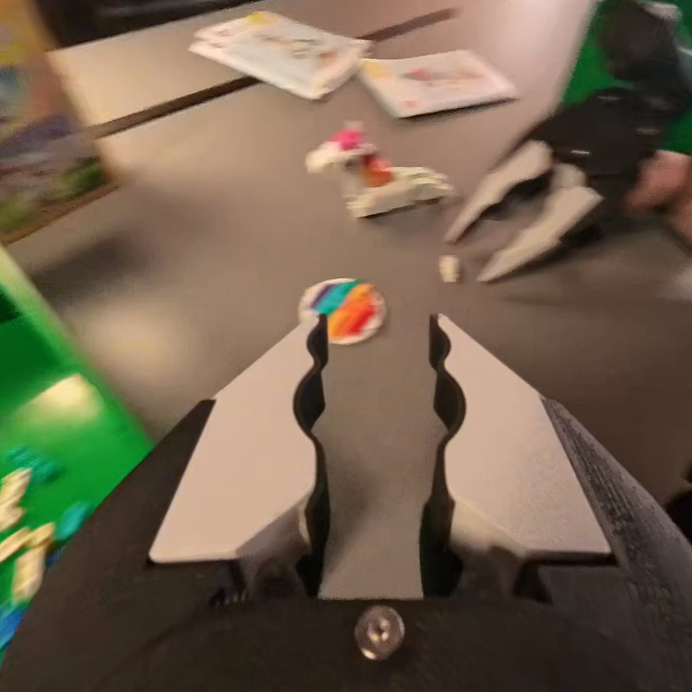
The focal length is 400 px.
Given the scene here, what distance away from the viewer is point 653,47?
203 millimetres

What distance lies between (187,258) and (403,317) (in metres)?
0.189

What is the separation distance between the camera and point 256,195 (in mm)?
398

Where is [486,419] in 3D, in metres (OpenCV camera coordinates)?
(0.032, 0.016, 0.085)

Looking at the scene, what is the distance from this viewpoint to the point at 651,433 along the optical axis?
0.910 feet

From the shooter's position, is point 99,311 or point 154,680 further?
point 99,311

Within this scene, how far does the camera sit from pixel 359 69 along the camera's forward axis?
20.53 inches

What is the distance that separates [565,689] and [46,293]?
39.1 centimetres

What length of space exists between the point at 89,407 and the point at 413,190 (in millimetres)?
309

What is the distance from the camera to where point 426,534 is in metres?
0.242

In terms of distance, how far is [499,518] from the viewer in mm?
65

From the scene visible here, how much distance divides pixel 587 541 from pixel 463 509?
0.020 meters

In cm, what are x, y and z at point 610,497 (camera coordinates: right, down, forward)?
(4.8, 2.7, 6.6)

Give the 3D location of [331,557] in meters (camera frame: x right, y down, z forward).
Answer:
(-0.007, 0.127, 0.237)

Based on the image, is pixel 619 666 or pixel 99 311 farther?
pixel 99 311

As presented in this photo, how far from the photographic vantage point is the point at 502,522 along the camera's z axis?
64 mm

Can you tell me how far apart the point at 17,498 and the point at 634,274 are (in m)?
0.503

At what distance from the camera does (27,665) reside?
53 mm

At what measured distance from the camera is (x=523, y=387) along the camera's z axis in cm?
9.4
